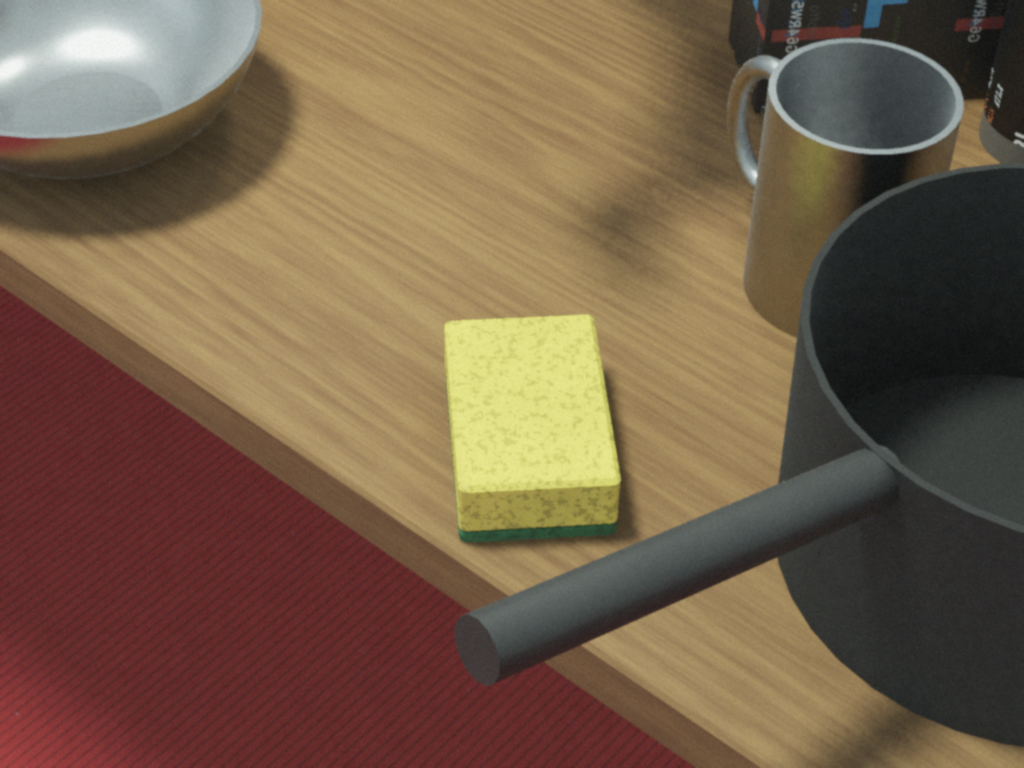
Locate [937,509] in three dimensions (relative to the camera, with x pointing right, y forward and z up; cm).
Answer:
(14.0, 63.0, -4.1)

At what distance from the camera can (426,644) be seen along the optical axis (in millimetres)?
1509

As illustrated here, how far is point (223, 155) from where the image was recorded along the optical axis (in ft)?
3.058

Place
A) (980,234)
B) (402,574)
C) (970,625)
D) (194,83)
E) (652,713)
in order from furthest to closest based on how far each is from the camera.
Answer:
(402,574) → (194,83) → (980,234) → (652,713) → (970,625)

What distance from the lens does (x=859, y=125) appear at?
2.798ft

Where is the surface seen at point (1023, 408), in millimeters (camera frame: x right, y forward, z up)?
(217, 811, -10)

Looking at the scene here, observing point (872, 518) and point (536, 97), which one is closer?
point (872, 518)

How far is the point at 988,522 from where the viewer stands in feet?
2.033

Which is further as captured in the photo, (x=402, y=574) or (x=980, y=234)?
(x=402, y=574)

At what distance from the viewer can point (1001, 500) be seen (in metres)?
0.774

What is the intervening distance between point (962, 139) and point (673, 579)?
446 millimetres

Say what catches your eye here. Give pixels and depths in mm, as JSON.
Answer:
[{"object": "mug", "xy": [823, 172], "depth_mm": 781}]

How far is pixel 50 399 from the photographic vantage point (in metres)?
1.695

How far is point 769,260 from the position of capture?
83.2 cm

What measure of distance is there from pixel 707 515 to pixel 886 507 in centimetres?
7.5

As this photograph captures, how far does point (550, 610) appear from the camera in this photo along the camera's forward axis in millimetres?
557

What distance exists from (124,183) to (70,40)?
0.110 meters

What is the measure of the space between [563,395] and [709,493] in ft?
0.237
